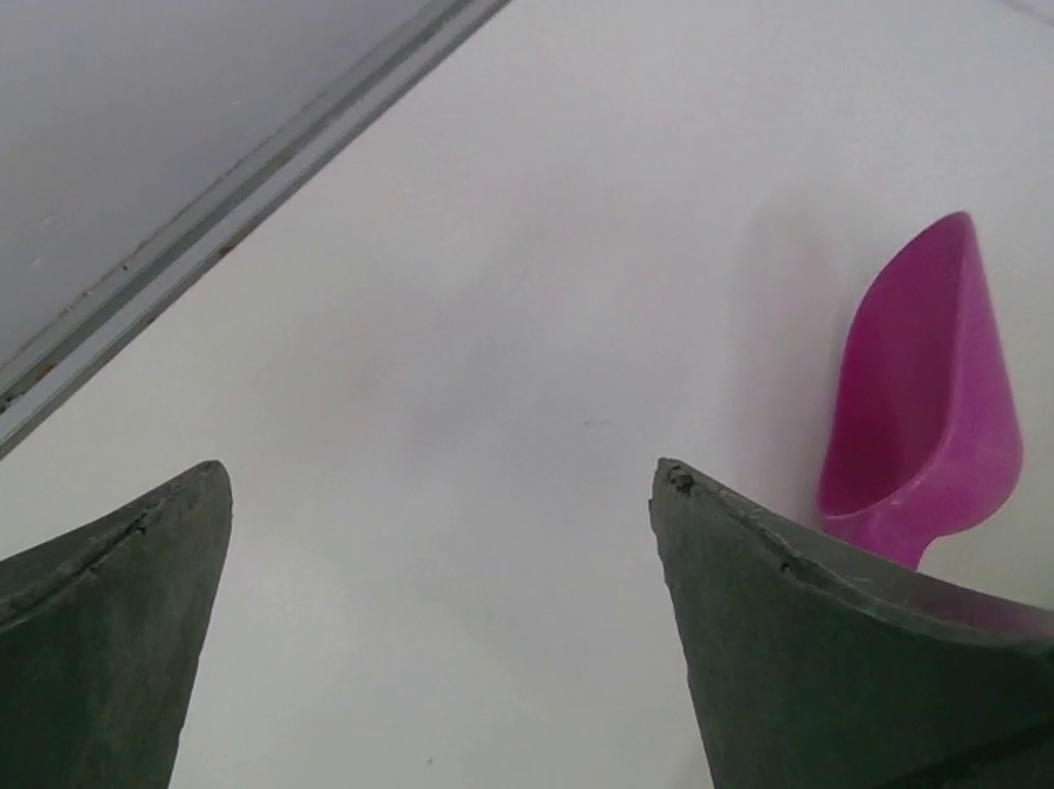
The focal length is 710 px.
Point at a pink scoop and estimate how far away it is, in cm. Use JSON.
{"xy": [924, 462], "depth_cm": 21.4}
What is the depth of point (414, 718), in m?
0.22
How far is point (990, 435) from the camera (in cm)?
21.3
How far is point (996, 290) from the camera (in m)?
0.30
